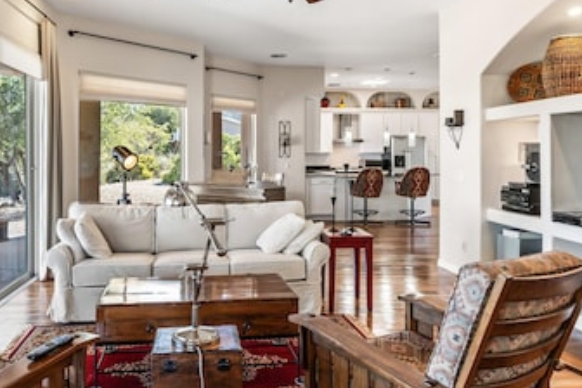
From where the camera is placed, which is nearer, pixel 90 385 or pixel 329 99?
pixel 90 385

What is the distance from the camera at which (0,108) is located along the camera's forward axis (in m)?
4.35

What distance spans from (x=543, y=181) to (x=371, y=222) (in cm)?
536

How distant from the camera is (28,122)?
502cm

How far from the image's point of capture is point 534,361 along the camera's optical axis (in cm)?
190

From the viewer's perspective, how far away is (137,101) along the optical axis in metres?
6.56

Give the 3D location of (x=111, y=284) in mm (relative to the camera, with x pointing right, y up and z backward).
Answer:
(-1143, -568, -3267)

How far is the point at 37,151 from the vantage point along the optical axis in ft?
16.8

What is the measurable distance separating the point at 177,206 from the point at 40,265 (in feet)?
5.88

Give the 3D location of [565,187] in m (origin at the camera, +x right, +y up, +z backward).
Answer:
(2.07, 0.07, -4.22)

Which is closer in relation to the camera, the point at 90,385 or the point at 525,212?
the point at 90,385

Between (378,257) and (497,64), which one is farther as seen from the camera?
(378,257)

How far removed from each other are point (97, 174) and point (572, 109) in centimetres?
494

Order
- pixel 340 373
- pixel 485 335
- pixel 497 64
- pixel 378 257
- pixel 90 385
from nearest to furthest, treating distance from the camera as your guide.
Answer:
pixel 485 335
pixel 340 373
pixel 90 385
pixel 497 64
pixel 378 257

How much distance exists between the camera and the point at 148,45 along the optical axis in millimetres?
6502

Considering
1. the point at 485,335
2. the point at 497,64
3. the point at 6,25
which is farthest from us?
the point at 497,64

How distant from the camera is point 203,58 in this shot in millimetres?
7432

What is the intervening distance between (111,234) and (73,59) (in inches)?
103

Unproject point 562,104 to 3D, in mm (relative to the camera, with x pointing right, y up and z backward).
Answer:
(1956, 667, -3971)

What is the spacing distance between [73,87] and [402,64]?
19.3 ft

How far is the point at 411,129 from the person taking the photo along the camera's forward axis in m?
12.5

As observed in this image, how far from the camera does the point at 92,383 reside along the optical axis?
289 centimetres

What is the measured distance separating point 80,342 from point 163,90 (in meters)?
5.45
